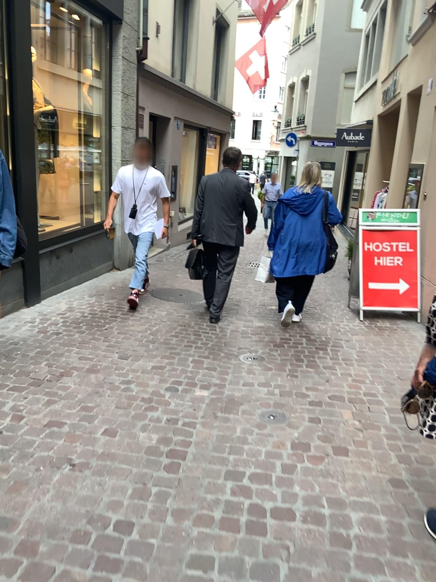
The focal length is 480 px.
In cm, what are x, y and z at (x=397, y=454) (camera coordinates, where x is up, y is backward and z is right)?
(-89, -255, 95)

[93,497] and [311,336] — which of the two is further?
[311,336]

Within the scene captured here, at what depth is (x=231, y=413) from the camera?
9.47 feet

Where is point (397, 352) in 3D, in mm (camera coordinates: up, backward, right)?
(-567, -4059, 1510)

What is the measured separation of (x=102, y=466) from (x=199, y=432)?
23.3 inches

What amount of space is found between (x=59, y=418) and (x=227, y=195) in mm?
2621

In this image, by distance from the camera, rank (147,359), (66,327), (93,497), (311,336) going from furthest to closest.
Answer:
(311,336)
(66,327)
(147,359)
(93,497)

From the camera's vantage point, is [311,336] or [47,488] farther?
[311,336]

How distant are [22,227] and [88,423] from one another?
1339mm

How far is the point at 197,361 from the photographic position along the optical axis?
369cm

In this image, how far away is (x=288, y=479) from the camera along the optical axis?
2270mm

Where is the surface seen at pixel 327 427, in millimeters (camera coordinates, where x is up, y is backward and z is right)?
(-817, -2777, 630)

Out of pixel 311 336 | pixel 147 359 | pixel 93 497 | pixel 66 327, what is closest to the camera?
pixel 93 497

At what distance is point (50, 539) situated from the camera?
70.5 inches

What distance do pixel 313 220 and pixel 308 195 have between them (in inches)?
9.2

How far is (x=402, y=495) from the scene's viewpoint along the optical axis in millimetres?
2197

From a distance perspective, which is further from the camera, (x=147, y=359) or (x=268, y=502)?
(x=147, y=359)

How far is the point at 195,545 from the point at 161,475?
468 millimetres

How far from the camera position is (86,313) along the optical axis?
14.9 feet

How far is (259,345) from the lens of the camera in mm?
4141

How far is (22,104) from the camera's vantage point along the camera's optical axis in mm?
3906

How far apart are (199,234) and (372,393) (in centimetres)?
224

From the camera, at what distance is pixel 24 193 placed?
318 centimetres
